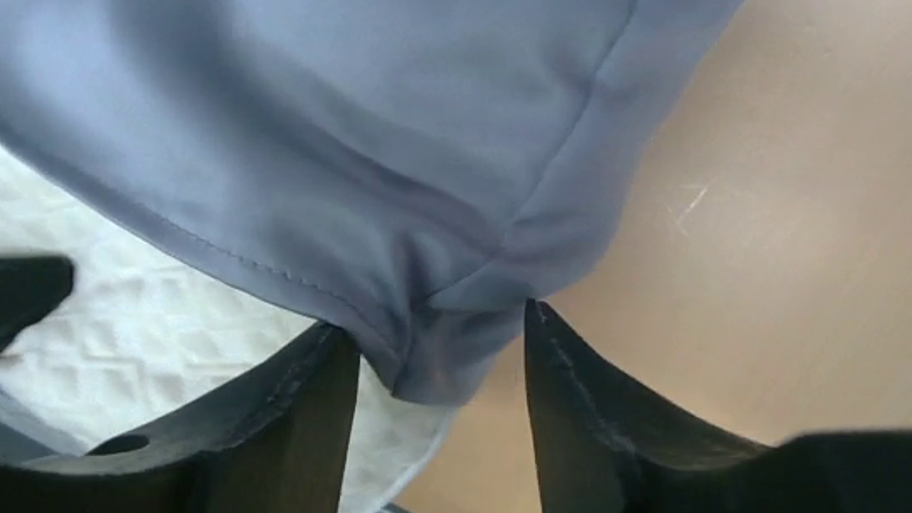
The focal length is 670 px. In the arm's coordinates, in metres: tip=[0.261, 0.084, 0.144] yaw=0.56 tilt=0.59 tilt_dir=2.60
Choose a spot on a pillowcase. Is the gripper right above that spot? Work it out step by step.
Pillowcase: pixel (377, 44)
Going straight down, the gripper lands at: (460, 292)
Gap right in the picture ≈ -0.023 m
Gap up in the picture ≈ 0.057 m
Picture right, in the arm's axes = (cos(yaw), sin(yaw)) = (cos(0.56), sin(0.56)) = (0.847, 0.531)
Picture up, in the arm's axes = (-sin(yaw), cos(yaw)) = (-0.531, 0.847)
Move = gap right · picture right + gap up · picture up = -0.023 · (0.847, 0.531) + 0.057 · (-0.531, 0.847) = (-0.050, 0.036) m
New position = tip + move = (0.261, 0.084) + (-0.050, 0.036) = (0.211, 0.120) m
Distance to move = √((-0.050)² + 0.036²) = 0.062 m
Lined up (within 0.02 m)? 0.062 ≥ 0.02, so no
